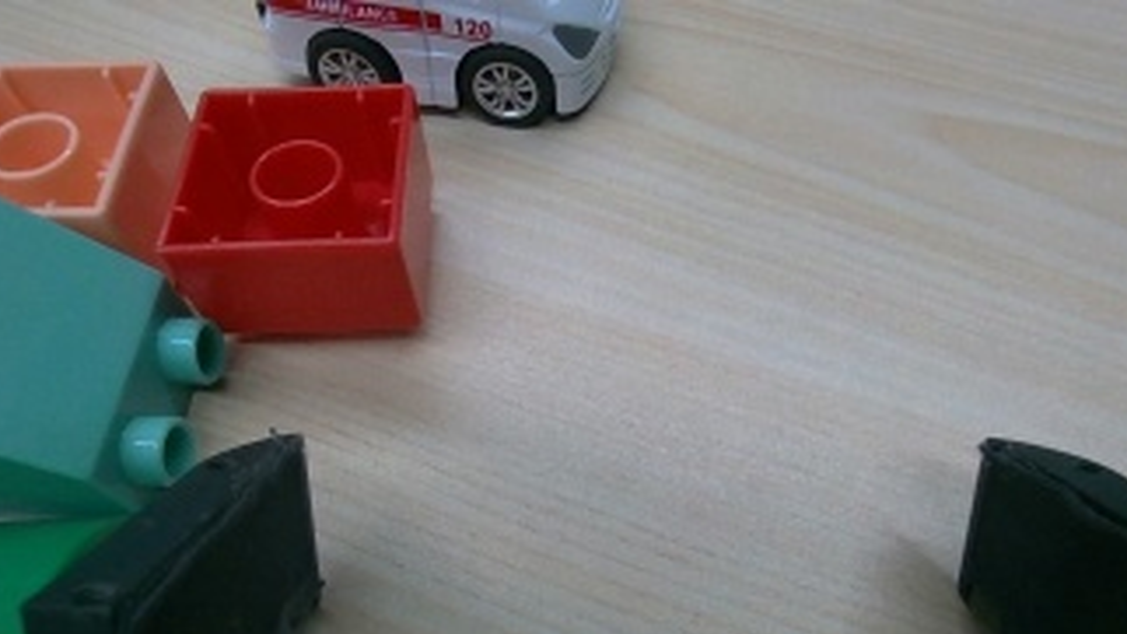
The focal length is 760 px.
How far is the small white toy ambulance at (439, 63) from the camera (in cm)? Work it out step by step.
Physical span ≈ 6.0 cm
Opposite edges: (285, 63), (610, 63)
Span in pixels = 610 - 285 = 325 px
Distance from the camera = focal length × physical span / span in pixels = 760 × 6.0 / 325 = 14.0 cm
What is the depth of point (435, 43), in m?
0.130
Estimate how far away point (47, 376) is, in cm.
9.1
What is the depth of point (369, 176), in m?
0.118
